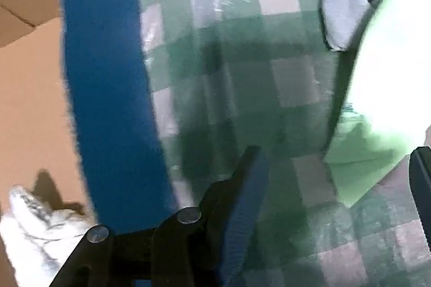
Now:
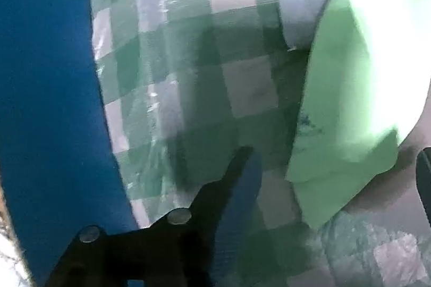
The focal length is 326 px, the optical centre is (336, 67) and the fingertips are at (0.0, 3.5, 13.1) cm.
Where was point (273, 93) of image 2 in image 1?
[314, 88]
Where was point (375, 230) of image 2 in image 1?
[398, 210]
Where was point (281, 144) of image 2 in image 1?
[320, 132]
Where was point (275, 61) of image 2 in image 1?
[316, 60]
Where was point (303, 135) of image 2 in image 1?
[345, 120]
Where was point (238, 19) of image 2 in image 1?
[284, 21]
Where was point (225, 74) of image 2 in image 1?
[273, 68]
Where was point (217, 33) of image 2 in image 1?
[266, 33]
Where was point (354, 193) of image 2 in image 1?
[382, 176]
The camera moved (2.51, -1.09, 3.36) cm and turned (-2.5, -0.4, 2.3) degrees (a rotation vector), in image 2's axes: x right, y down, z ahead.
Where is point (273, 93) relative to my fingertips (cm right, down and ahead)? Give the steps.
Match in image 1: (314, 88)
Lens distortion: small
Corrected for the turn = (314, 88) rotated by (2.5, 0.4, -2.3) degrees = (317, 75)
Parallax in x = 317 − 273 = 44 px
Pixels from centre = 317 − 336 = -19 px
Depth = (focal length × move right − pixels from centre × move ahead) ÷ parallax = (326 × 2.51 − (-19) × 3.36) ÷ 44 = (818.26 − (-63.84)) ÷ 44 = 882.1 ÷ 44 = 20.0 cm
Right of the camera = (x − centre x) × depth ÷ focal length = (273 − 336) × 20.0 ÷ 326 = -3.9 cm
Down from the camera = (y − centre y) × depth ÷ focal length = (93 − 67) × 20.0 ÷ 326 = 1.6 cm
Offset = (right, down, depth) − fingertips = (-3.9, 1.6, 20.0) − (0.0, 3.5, 13.1) = (-3.9, -1.9, 6.9) cm
Would closing now pinch that exact spot? no
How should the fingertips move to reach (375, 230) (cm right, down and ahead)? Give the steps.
Match in image 1: (398, 210)
Lens distortion: noticeable, but triangulation still works here
Corrected for the turn = (398, 210) rotated by (2.5, 0.4, -2.3) degrees = (405, 191)
Parallax in y = 191 − 230 = -39 px
Pixels from centre = 191 − 67 = 124 px
Depth = (focal length × move down − pixels from centre × move ahead) ÷ parallax = (326 × (-1.09) − 124 × 3.36) ÷ (-39) = (-355.34 − 416.64) ÷ (-39) = -771.98 ÷ (-39) = 19.8 cm
Right of the camera ≈ 2.6 cm
Down from the camera ≈ 10.9 cm
Offset = (right, down, depth) − fingertips = (2.6, 10.9, 19.8) − (0.0, 3.5, 13.1) = (2.6, 7.4, 6.7) cm
Would closing now pinch that exact spot? no
